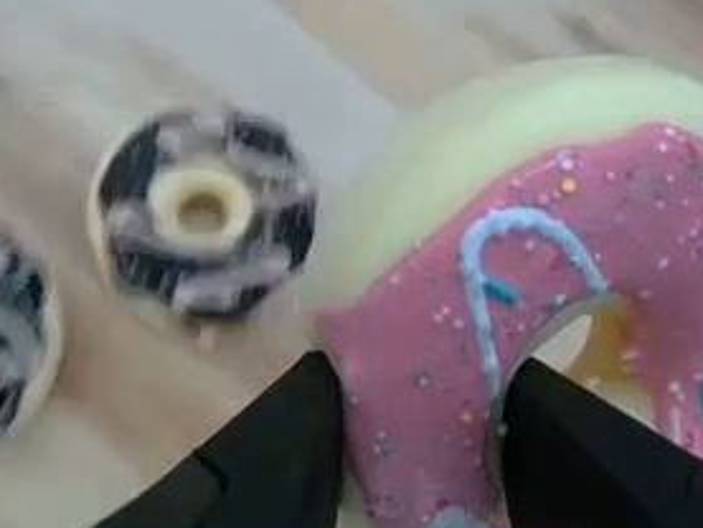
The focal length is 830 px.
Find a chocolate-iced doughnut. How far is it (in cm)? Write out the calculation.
Position in the image: (204, 189)
Edges: (90, 215), (315, 215)
Apparent size = 315 - 90 = 225 px
Real size ~ 7.9 cm
Depth = focal length * real size / apparent size = 830 * 7.9 / 225 = 29.1 cm
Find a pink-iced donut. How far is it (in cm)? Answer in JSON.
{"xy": [587, 191], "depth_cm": 9.5}
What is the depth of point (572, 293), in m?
0.098
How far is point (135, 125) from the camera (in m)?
0.323
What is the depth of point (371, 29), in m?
0.347
